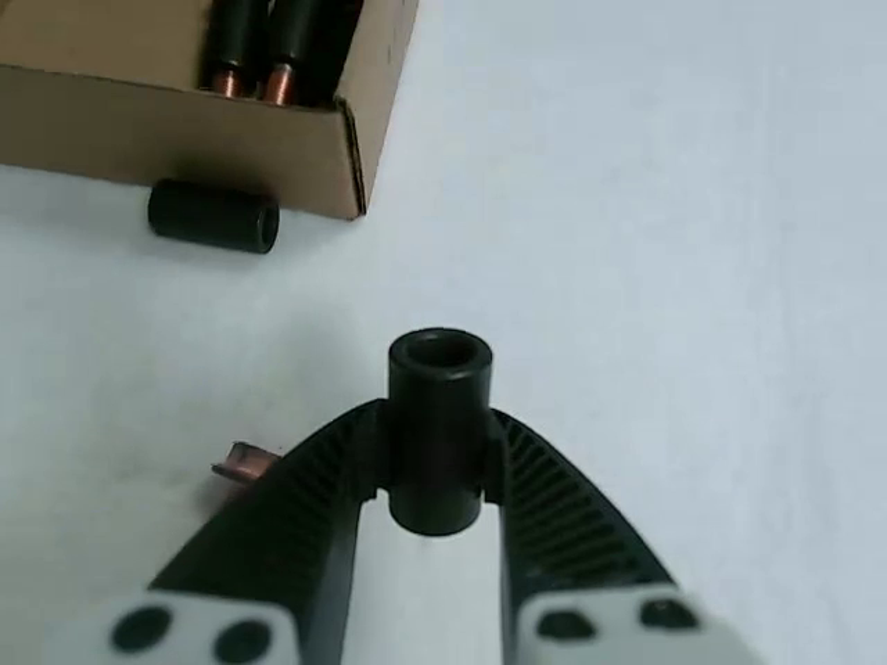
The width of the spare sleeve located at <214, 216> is 0.02m.
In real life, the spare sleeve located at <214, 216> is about 0.04m long.
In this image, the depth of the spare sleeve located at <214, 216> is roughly 0.18m.
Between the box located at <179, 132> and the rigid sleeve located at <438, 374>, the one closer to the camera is the rigid sleeve.
